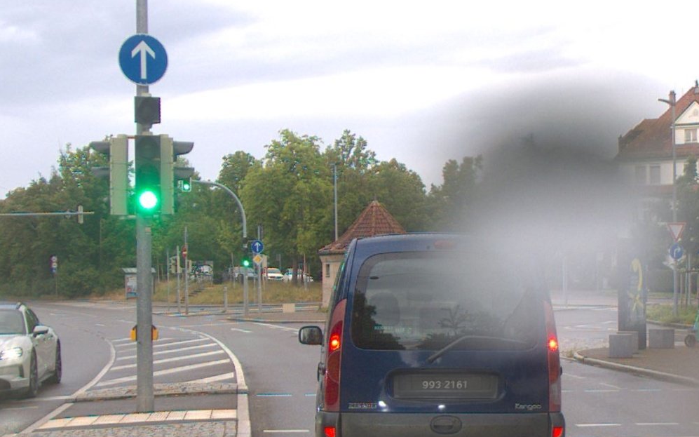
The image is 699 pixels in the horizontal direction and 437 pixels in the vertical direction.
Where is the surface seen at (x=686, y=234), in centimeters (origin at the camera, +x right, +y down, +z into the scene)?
(1433, 63, 4739)

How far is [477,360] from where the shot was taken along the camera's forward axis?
6.98m

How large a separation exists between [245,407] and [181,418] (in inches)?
44.9

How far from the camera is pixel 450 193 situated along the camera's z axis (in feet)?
257

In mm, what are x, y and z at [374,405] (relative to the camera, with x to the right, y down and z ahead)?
(153, 1093, 6920)

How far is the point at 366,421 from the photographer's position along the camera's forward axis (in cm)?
691

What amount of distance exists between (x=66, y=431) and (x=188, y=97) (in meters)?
4.18

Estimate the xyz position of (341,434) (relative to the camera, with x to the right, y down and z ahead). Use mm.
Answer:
(-46, 1269, 6947)

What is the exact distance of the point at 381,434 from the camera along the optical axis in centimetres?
688

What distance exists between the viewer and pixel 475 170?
259 ft

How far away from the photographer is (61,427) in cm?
1293

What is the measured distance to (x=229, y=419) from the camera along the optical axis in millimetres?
12841

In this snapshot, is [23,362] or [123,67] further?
[23,362]

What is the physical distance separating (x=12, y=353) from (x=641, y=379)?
32.4 feet

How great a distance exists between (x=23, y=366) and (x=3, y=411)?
1319 mm

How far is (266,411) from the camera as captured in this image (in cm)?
1394

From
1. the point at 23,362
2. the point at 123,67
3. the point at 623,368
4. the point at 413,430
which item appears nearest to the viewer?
the point at 413,430

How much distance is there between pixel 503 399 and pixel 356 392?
2.97 ft

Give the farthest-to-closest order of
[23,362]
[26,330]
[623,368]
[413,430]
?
[623,368] > [26,330] > [23,362] > [413,430]

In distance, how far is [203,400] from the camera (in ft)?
50.8

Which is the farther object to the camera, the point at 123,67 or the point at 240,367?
the point at 240,367

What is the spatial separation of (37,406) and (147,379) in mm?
4113

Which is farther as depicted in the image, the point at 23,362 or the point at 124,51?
the point at 23,362
